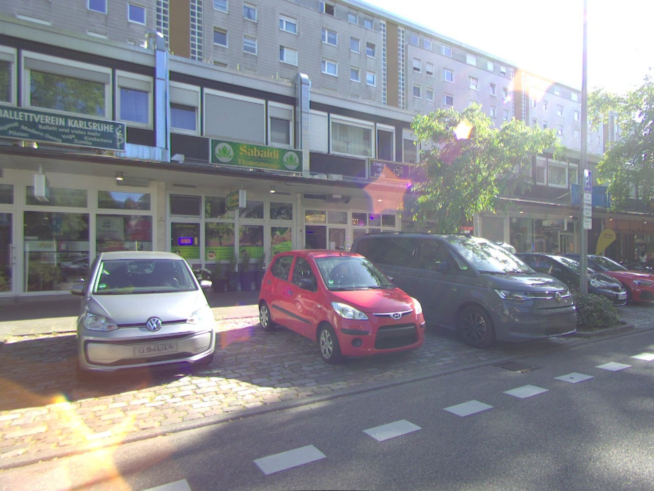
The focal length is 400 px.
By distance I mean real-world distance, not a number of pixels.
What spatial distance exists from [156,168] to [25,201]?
3.50m

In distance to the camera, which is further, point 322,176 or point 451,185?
point 322,176

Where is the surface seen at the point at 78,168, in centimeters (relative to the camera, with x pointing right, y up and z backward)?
(-675, 201, -1104)

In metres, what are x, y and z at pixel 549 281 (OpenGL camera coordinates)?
(3.70, -0.57, -6.63)

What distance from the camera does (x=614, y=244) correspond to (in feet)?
87.6

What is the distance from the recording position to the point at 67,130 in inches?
378

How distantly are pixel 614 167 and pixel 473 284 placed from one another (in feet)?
51.4

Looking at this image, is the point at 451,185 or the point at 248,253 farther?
the point at 248,253

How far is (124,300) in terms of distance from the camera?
4836mm

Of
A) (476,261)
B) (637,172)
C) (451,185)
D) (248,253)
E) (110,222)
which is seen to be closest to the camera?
(476,261)

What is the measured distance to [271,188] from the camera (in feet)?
44.4

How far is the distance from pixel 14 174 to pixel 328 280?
9656 mm

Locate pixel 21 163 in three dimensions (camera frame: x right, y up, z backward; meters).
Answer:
(-7.99, 2.06, -10.65)

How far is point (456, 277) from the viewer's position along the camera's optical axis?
7.01 meters

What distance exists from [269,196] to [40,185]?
6668mm

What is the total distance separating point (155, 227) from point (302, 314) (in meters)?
8.09

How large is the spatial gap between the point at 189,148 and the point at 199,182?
3.48 ft

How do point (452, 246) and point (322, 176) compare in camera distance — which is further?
point (322, 176)

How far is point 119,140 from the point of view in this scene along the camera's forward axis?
10155 millimetres

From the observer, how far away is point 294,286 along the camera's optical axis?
21.6ft

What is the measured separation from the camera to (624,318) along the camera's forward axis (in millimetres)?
9106

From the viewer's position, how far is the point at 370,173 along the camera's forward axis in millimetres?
14028

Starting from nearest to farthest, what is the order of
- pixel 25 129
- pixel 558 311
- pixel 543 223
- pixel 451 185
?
pixel 558 311 → pixel 25 129 → pixel 451 185 → pixel 543 223
